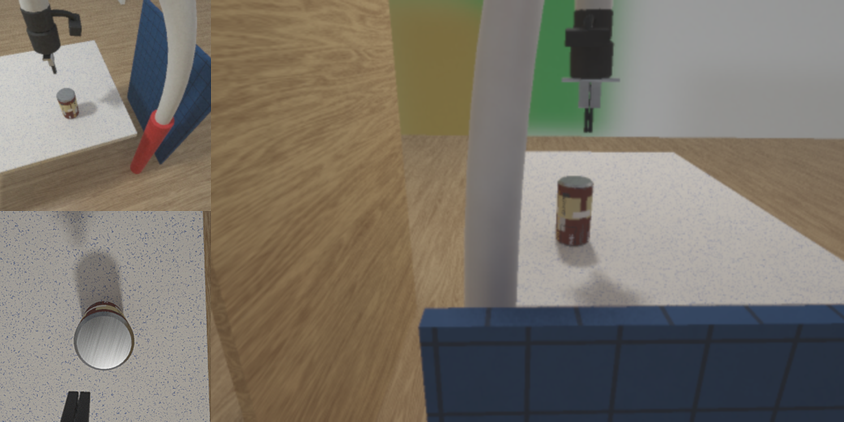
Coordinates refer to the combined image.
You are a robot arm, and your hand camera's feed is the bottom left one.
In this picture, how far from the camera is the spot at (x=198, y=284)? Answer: 34.7 cm
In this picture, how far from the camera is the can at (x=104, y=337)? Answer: 23.4 cm
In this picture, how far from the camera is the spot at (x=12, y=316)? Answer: 35.2 cm
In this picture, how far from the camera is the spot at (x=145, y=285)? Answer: 34.7 cm
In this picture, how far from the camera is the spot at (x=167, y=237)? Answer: 33.5 cm
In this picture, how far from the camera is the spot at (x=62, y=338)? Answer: 35.9 cm
